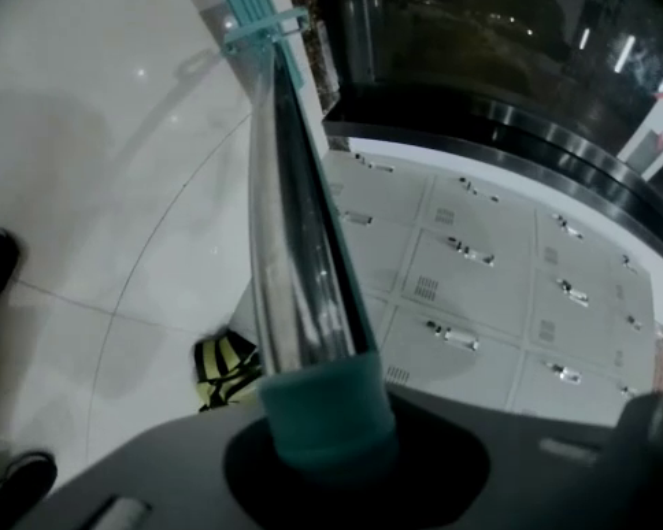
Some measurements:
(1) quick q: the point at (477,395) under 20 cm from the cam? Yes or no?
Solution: no
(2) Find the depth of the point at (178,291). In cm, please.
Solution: 47.0 cm
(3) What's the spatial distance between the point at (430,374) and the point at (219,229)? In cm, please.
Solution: 70.6 cm
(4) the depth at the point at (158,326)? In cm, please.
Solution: 42.6 cm
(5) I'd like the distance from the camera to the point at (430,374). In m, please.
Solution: 0.472 m
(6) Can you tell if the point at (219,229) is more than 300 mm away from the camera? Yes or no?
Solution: yes
